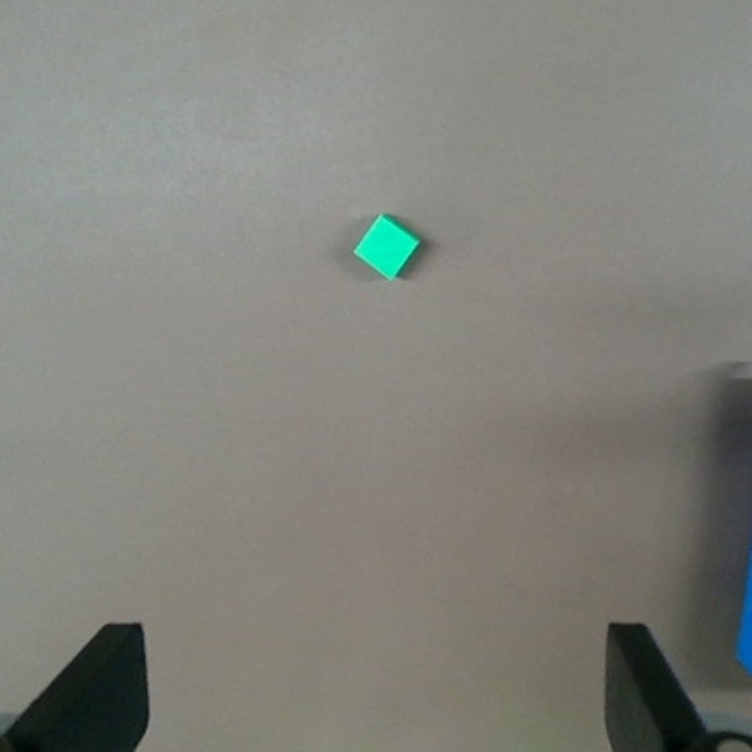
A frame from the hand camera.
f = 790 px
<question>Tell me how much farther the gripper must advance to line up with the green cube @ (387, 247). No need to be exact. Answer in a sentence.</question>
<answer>The green cube @ (387, 247) lies ahead of the gripper tips, along the gripper axis, by 0.40 m.</answer>
